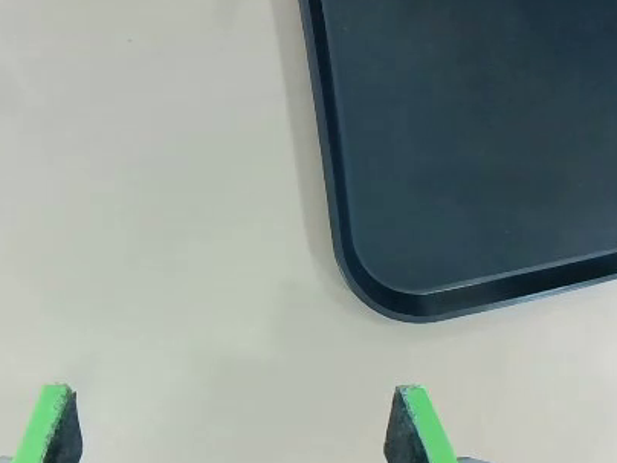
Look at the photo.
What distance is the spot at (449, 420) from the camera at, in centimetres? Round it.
That's 37cm.

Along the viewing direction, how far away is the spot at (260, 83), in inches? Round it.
11in from the camera.

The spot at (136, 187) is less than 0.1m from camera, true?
no

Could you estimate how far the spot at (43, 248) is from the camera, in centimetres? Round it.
I'd estimate 29cm.

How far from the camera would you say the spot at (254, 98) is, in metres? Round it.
About 0.29m from the camera.

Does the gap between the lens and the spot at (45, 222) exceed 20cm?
yes

